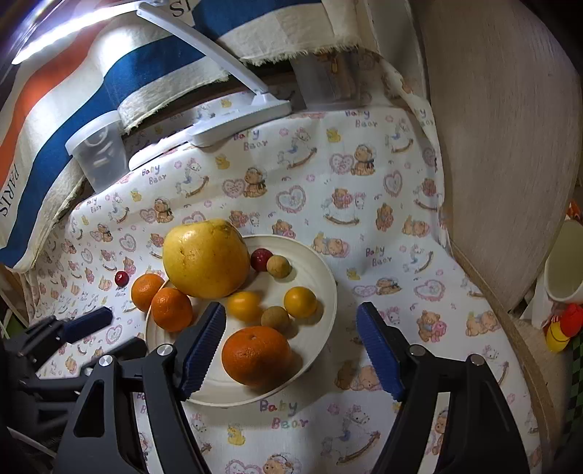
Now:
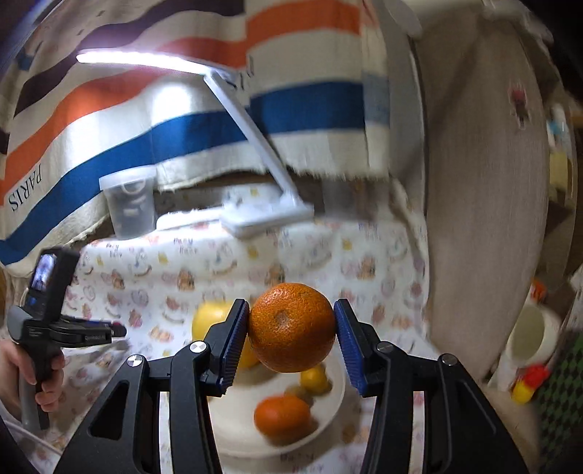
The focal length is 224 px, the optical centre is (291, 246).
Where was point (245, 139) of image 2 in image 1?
[203, 55]
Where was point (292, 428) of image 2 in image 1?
[261, 372]
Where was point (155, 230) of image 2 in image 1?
[129, 171]
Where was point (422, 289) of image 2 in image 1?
[437, 186]
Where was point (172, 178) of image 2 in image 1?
[133, 115]
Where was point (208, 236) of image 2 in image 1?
[174, 156]
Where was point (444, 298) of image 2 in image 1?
[464, 198]
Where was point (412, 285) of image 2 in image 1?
[423, 182]
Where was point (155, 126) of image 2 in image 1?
[106, 75]
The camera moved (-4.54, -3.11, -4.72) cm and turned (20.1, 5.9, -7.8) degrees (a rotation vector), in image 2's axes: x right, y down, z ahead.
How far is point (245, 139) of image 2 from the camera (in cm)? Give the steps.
Match in image 1: (203, 55)
Lens distortion: too large to triangulate
Estimated depth ≈ 35.0 cm
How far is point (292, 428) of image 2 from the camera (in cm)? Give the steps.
Match in image 1: (261, 372)
Lens distortion: too large to triangulate
Estimated depth ≈ 13.7 cm
